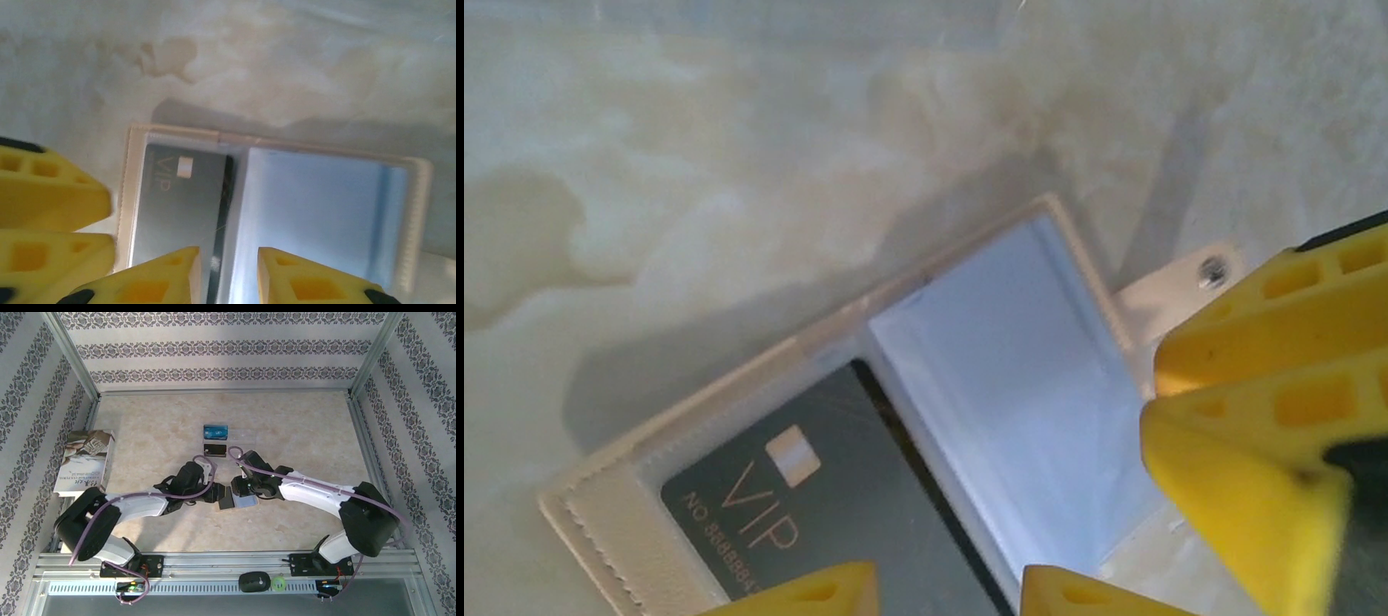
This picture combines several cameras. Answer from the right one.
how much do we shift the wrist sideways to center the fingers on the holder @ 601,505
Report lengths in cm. left: 6.7 centimetres
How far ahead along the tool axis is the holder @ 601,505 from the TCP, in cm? 2.2 centimetres
